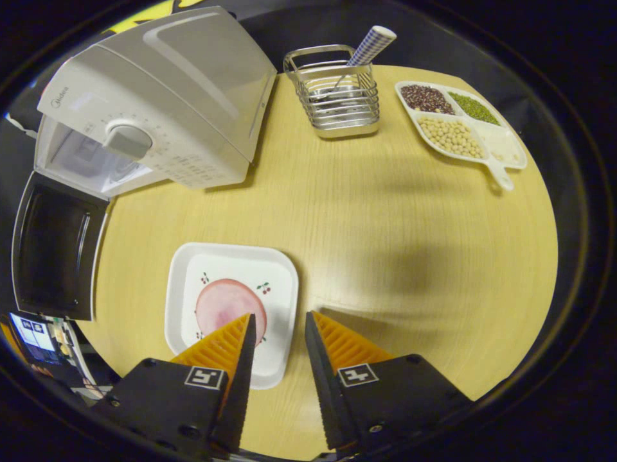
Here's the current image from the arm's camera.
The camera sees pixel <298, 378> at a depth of 144mm.
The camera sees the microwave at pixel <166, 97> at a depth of 88mm.
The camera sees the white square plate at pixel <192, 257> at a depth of 203mm.
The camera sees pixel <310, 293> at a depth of 166mm.
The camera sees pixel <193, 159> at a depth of 146mm.
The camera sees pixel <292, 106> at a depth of 235mm.
